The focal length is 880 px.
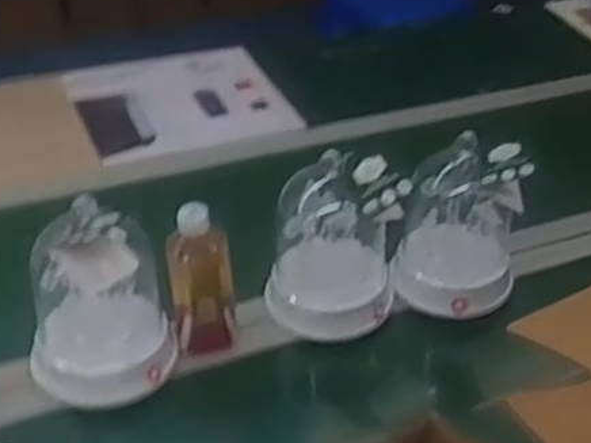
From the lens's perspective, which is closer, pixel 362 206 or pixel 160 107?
pixel 362 206

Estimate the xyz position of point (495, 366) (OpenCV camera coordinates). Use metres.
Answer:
(0.266, 0.193, 1.151)

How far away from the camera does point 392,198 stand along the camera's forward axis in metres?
0.939

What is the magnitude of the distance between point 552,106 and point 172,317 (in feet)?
2.645

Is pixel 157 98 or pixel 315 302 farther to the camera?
pixel 157 98

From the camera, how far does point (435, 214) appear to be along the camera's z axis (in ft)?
3.541

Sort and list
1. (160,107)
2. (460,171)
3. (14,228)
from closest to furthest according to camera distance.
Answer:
(460,171) < (14,228) < (160,107)

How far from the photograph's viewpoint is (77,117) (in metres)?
1.376

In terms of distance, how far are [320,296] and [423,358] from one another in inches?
8.72

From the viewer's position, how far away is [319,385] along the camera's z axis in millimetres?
1144

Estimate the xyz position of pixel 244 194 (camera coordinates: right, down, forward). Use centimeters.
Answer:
(-5.6, -3.0, 100.5)

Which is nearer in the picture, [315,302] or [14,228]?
[315,302]

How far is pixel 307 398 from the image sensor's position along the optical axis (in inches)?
45.56

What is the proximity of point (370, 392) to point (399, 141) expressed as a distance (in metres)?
0.335

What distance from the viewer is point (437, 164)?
3.353 ft

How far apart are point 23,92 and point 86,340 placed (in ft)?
2.009

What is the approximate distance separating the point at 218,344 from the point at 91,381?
0.141 meters

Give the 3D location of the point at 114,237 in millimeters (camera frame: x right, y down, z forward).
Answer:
(-175, 16, 874)

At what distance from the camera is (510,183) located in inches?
38.00

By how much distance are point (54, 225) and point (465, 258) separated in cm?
48.9

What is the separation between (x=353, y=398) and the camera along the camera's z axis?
1.131 metres

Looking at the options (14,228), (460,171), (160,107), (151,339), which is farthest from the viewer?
(160,107)

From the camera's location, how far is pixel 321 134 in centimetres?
130.5
